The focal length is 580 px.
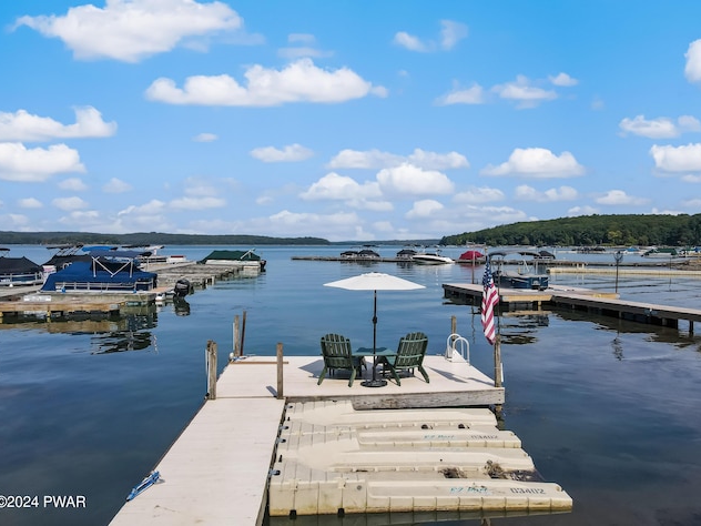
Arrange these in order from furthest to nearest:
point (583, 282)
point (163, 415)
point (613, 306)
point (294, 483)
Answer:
1. point (583, 282)
2. point (613, 306)
3. point (163, 415)
4. point (294, 483)

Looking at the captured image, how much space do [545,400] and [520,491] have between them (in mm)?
6734

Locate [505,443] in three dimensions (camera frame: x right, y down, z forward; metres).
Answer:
(2.94, 3.42, 11.06)

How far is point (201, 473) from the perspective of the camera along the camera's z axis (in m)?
8.78

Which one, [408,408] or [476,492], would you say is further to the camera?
[408,408]

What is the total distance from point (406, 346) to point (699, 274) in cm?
6894

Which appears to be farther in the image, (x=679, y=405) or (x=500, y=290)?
(x=500, y=290)

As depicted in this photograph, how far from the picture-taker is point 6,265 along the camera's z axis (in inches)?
1810

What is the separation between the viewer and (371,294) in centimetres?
4882

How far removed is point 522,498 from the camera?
29.7 ft

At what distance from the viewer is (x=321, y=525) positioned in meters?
8.62

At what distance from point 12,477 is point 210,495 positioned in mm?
4761

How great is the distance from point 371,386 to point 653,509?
622cm

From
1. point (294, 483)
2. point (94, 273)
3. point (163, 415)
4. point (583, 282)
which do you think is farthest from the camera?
point (583, 282)

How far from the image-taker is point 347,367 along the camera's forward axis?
13.7m

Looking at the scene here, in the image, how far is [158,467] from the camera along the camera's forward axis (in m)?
8.98

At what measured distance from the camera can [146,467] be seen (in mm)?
10898

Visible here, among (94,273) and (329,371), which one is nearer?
(329,371)

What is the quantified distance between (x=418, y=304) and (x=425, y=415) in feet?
93.1

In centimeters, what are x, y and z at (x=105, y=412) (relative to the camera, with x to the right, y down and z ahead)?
(-599, 366, 1427)

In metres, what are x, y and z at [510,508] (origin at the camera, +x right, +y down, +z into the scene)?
(2.47, 3.79, 9.00)

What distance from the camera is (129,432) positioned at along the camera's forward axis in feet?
42.2

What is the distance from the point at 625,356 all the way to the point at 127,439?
57.5ft
